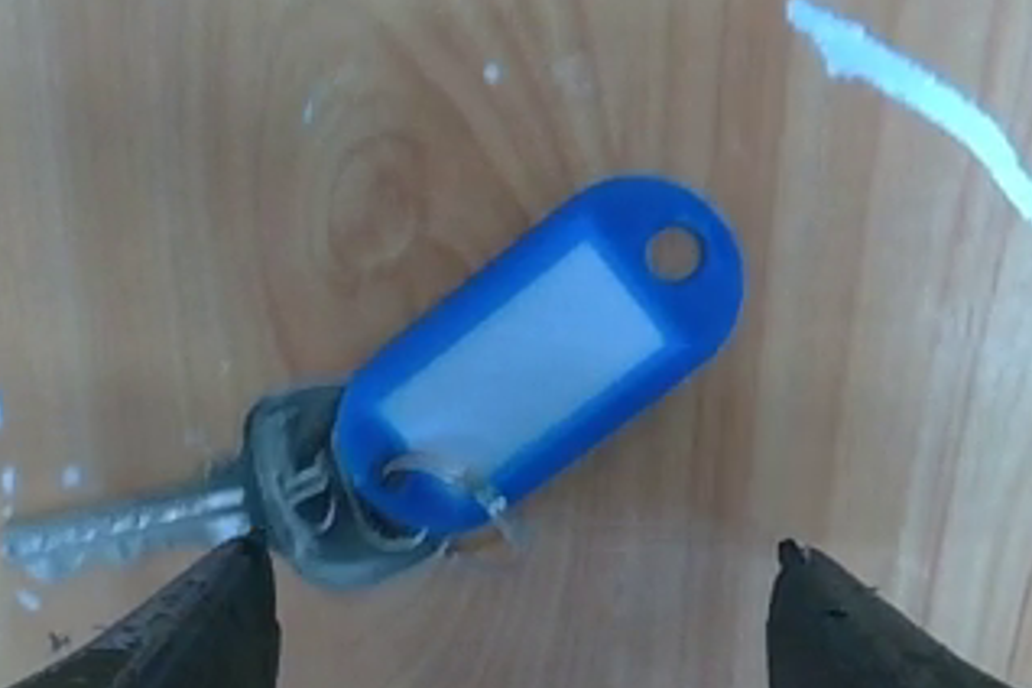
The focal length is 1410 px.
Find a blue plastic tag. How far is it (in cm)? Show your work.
Location: (592, 316)
Opposite edges: (360, 496), (719, 217)
Apparent size = sqrt((719 - 360)**2 + (496 - 217)**2) = 455 px
True size ~ 4.7 cm
Depth = focal length * true size / apparent size = 1410 * 4.7 / 455 = 14.6 cm
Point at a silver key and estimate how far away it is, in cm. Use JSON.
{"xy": [274, 491], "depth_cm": 15.5}
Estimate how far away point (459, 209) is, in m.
0.15
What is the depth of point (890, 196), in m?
0.14
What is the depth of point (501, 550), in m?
0.16
